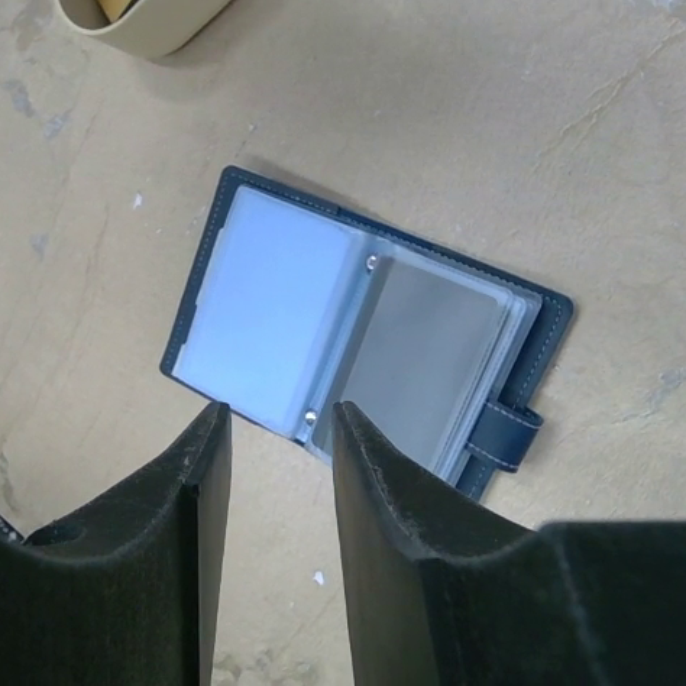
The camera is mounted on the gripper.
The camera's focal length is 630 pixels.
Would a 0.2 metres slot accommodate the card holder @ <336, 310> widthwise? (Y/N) Y
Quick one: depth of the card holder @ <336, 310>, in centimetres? Measured from the camera, the card holder @ <336, 310> is 25.8 centimetres away.
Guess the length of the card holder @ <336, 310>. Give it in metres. The longest visible dimension of the card holder @ <336, 310> is 0.157 metres.
